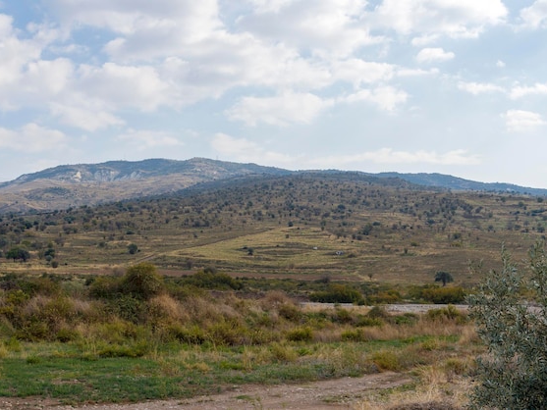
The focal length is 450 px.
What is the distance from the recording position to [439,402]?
363 inches

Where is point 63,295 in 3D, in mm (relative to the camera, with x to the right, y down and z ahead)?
(-10503, 4553, 22898)

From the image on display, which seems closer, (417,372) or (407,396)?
(407,396)

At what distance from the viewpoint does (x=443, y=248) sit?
78.6 meters

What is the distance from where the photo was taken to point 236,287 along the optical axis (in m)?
44.4

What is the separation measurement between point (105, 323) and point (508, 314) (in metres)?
19.5

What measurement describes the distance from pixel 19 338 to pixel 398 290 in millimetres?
41033

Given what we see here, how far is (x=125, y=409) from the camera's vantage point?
10.0 m

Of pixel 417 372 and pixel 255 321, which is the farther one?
pixel 255 321

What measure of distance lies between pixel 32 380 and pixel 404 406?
30.3 feet

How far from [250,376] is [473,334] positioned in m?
12.5

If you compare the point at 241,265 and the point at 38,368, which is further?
the point at 241,265

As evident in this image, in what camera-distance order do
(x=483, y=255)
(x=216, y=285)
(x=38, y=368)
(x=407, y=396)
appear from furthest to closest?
1. (x=483, y=255)
2. (x=216, y=285)
3. (x=38, y=368)
4. (x=407, y=396)

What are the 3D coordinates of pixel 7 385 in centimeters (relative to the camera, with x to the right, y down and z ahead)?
(-642, 438, 1108)

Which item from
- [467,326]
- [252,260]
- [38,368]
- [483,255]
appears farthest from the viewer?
[252,260]

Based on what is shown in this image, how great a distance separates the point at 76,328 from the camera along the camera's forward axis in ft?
65.4

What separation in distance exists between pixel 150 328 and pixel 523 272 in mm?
18334

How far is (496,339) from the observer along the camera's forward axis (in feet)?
17.1

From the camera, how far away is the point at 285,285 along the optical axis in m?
52.1

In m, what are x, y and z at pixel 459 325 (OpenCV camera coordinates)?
(11.00, 7.14, 26.43)

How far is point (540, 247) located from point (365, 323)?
22668 mm

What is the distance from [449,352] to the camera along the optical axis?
17659mm

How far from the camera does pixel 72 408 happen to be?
10.0 m
